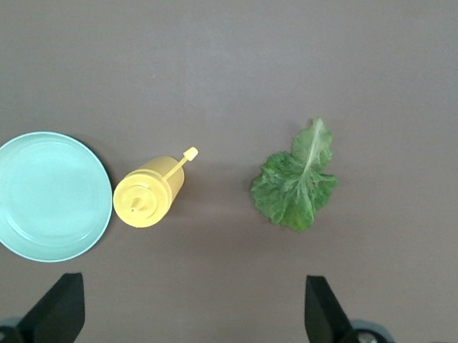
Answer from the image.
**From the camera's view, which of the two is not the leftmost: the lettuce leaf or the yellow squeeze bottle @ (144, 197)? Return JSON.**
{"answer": "the lettuce leaf"}

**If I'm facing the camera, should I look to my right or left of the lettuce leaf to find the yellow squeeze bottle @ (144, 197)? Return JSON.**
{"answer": "right"}

